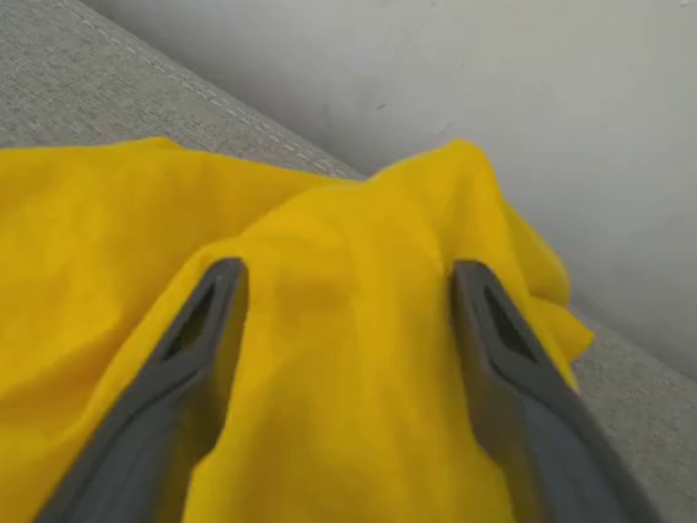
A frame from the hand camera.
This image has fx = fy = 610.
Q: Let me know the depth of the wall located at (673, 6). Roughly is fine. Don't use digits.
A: Seventeen centimetres.
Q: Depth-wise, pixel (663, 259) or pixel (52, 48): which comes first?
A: Pixel (52, 48).
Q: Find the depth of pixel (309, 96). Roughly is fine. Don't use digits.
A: Twenty-nine centimetres.
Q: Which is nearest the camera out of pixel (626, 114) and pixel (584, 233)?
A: Pixel (626, 114).
